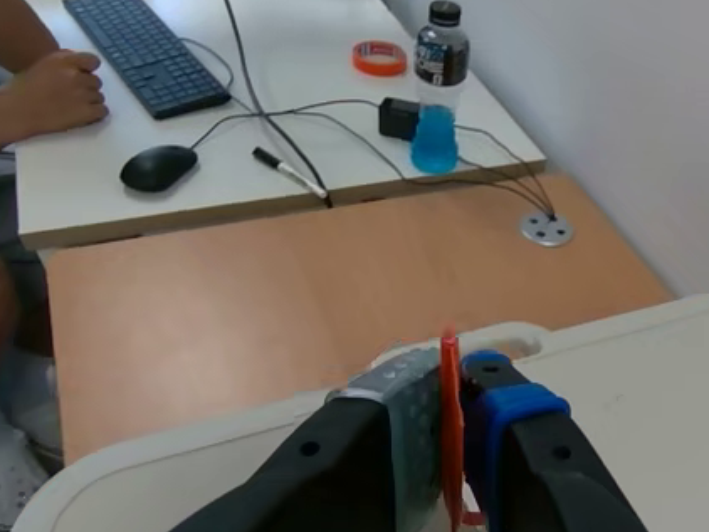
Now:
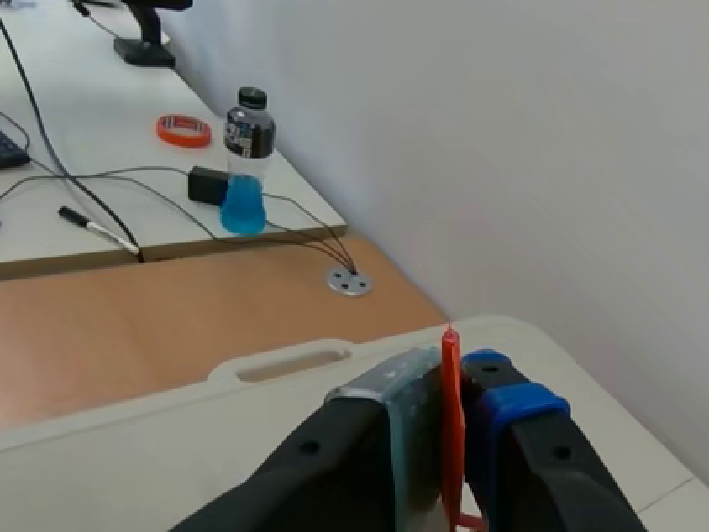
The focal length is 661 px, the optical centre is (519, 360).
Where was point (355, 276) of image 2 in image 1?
[553, 221]
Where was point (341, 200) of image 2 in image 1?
[541, 131]
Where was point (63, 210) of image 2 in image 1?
[256, 151]
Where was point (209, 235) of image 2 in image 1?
[398, 175]
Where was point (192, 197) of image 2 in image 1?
[383, 132]
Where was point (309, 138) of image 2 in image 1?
[509, 59]
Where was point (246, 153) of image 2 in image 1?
[436, 80]
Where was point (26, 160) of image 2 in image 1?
[227, 98]
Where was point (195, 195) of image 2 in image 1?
[386, 130]
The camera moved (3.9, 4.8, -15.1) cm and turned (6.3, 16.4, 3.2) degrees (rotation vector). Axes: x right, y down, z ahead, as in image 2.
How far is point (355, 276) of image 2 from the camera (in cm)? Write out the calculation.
In image 1: (553, 221)
Lens distortion: small
Without the rotation = (553, 221) rotated by (-6.3, -16.4, -3.2) degrees = (356, 297)
Disparity in y = 297 − 276 = 21 px
Pixels from centre = 297 − 360 = -63 px
Depth = (focal length × move down − pixels from centre × move ahead) ÷ disparity = (661 × 4.8 − (-63) × (-15.1)) ÷ 21 = (3172.8 − 951.3) ÷ 21 = 2221.5 ÷ 21 = 105.8 cm
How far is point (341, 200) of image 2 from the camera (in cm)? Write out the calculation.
In image 1: (541, 131)
Lens distortion: small
Without the rotation = (541, 131) rotated by (-6.3, -16.4, -3.2) degrees = (339, 208)
Disparity in y = 208 − 200 = 8 px, too small to triangulate
Depth by eye ≈ 119.2 cm
